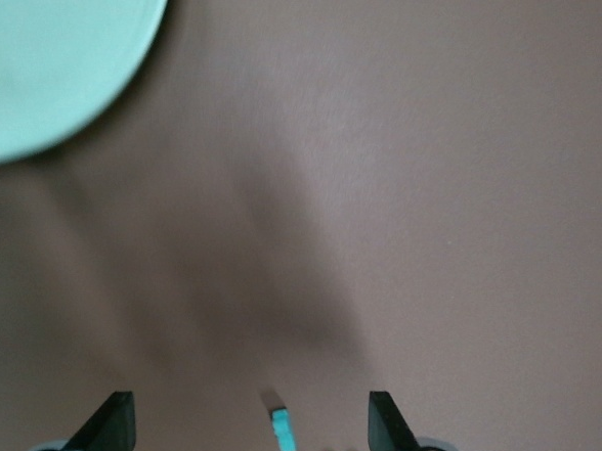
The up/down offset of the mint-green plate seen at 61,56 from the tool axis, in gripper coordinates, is 15 cm up.
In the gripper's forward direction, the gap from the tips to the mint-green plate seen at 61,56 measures 3 cm.
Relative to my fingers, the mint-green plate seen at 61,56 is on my left.
